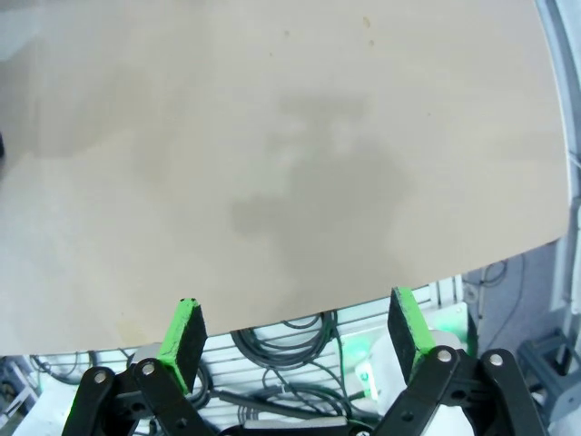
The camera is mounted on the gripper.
depth from camera for pixel (342, 133)
Answer in centimeters.

31 cm from the camera.

Less than 20 cm from the camera: is that where pixel (328, 294) is?

No

distance from camera to pixel (146, 183) (centimeters)?

33 cm or so.

For pixel (457, 206) and pixel (420, 302), whose distance to the camera is larger?

Farther: pixel (420, 302)

What is the depth value of pixel (488, 106) (centimeters)?

29 cm.

how far away is pixel (172, 261) from the camera in this shot
Answer in centimeters.

Somewhere near 35 cm.

